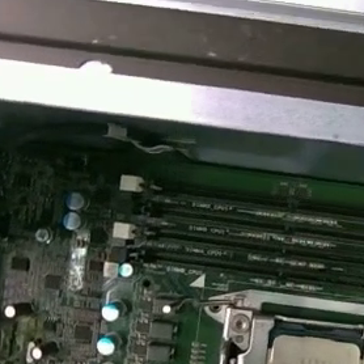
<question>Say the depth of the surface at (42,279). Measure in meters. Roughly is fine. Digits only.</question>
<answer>0.25</answer>
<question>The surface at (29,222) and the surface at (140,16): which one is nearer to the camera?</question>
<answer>surface at (140,16)</answer>
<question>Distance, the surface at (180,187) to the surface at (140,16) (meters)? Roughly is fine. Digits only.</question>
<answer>0.15</answer>
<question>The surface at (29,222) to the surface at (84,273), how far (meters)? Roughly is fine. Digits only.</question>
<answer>0.03</answer>
